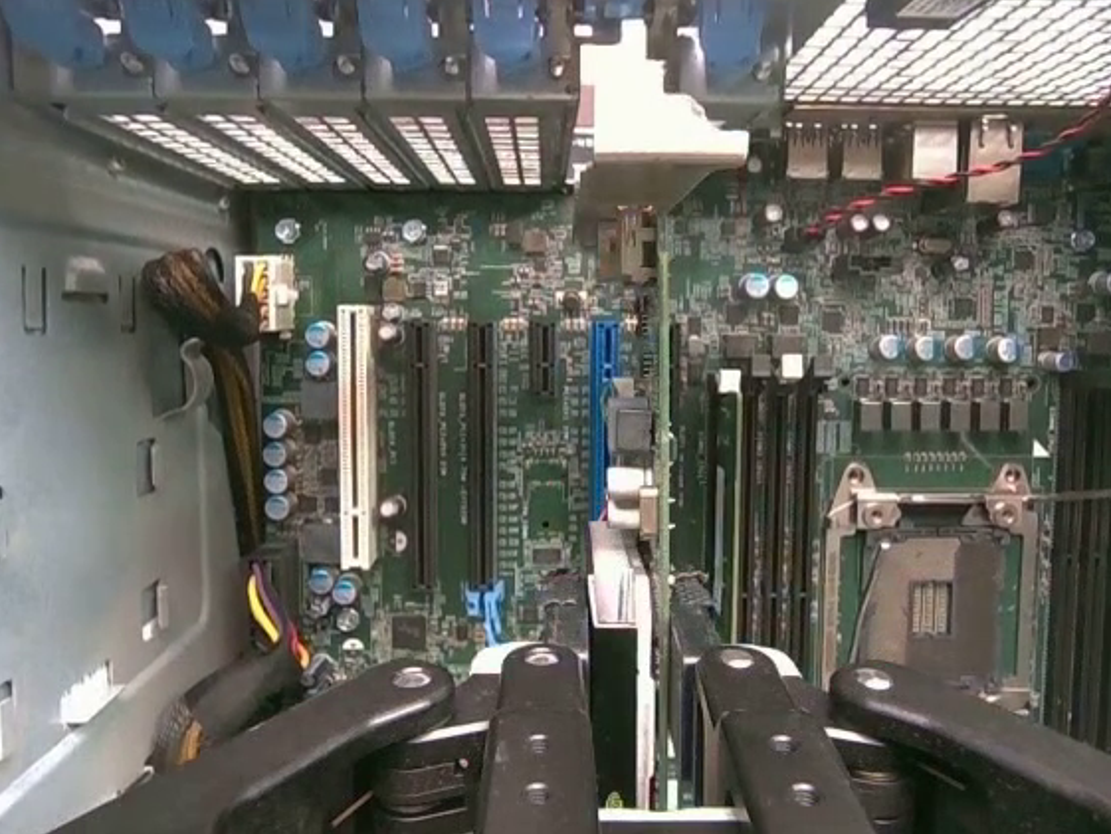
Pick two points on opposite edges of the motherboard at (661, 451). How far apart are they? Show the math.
Actual span ≈ 27.0 cm
Edges: (269, 473), (1056, 429)
Apparent span = sqrt((1056 - 269)^2 + (473 - 429)^2) = 788 px
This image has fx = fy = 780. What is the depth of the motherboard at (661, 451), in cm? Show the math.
Depth = focal length * actual span / apparent span = 780 * 27.0 / 788 = 26.7 cm
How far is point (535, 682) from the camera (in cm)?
10.2
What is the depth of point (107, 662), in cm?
18.5
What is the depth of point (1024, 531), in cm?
27.2
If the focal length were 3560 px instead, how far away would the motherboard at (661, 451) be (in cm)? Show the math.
Depth = focal length * actual span / apparent span = 3560 * 27.0 / 788 = 122.0 cm
